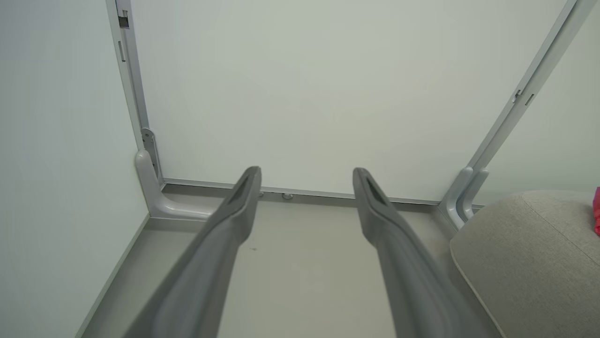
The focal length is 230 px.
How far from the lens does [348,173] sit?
28.23 inches

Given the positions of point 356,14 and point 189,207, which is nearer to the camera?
point 356,14

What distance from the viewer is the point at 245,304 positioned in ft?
1.668

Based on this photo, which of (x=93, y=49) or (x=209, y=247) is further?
(x=93, y=49)

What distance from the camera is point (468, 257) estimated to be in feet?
1.720

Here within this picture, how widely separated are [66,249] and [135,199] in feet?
0.611

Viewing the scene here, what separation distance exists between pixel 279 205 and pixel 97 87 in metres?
0.571

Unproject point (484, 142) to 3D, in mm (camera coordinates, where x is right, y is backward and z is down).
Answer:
(578, -701, -57)

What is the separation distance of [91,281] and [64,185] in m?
0.189

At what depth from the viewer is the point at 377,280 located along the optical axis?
613 mm

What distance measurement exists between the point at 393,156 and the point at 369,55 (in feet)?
1.021

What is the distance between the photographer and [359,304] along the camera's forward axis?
0.550 meters

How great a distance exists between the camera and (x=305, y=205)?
803 mm

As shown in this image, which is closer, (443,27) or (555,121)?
(443,27)

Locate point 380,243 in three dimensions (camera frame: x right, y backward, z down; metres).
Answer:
(0.026, -0.075, 0.027)

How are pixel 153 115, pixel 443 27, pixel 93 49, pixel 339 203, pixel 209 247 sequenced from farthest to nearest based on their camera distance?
pixel 339 203 > pixel 153 115 > pixel 443 27 > pixel 93 49 > pixel 209 247

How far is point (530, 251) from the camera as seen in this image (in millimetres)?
407

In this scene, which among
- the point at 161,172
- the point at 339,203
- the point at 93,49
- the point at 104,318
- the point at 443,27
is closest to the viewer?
the point at 93,49

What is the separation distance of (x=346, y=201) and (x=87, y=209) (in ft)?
2.378

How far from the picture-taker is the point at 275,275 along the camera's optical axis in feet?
1.893

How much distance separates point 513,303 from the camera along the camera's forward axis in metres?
0.414

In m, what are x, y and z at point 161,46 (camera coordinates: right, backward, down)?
(-0.302, -0.480, -0.249)

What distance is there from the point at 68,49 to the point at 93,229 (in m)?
0.279
